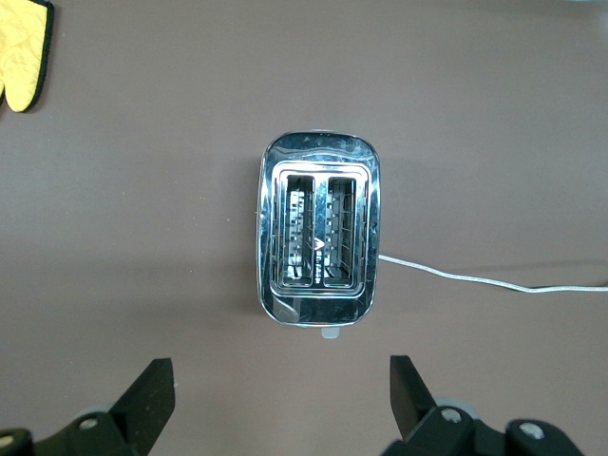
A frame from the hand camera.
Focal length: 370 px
How much larger is the depth of the spot at column 112, row 282 than that of the toaster at column 319, row 232? Answer in a sentence. The depth gap between the toaster at column 319, row 232 and the farther spot at column 112, row 282 is 168 mm.
please estimate depth for the spot at column 494, row 253
Answer in a sentence. The distance from the camera to the spot at column 494, row 253 is 664 mm.
Estimate the distance between the camera and the spot at column 539, row 339. Answer in a sentence. From the viewpoint of this photo, the spot at column 539, row 339 is 681 mm away.
Need depth of the spot at column 154, row 132 from the camera. Answer in a sentence. From the viewpoint of this photo, the spot at column 154, row 132 is 615 mm away.
